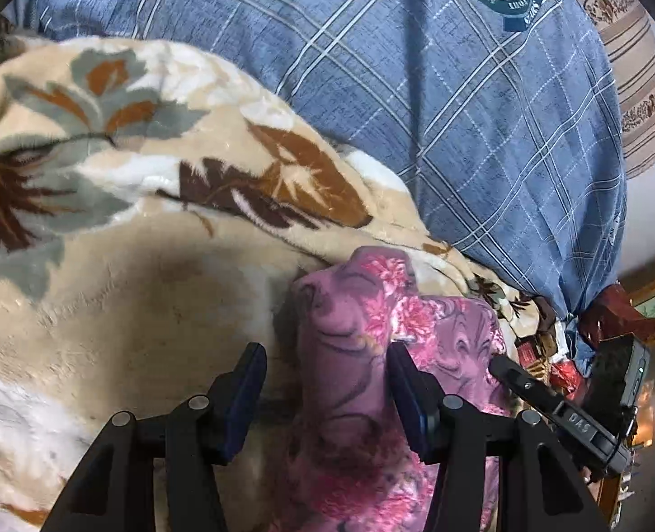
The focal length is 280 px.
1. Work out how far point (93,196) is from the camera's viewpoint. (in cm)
About 9.1 cm.
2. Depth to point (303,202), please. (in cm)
Around 18.1 cm.
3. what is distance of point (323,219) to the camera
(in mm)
It's 186 mm away.
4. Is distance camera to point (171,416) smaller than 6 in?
yes
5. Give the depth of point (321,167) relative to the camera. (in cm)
20.6 cm from the camera.
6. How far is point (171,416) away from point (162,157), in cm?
I get 12.4 cm.
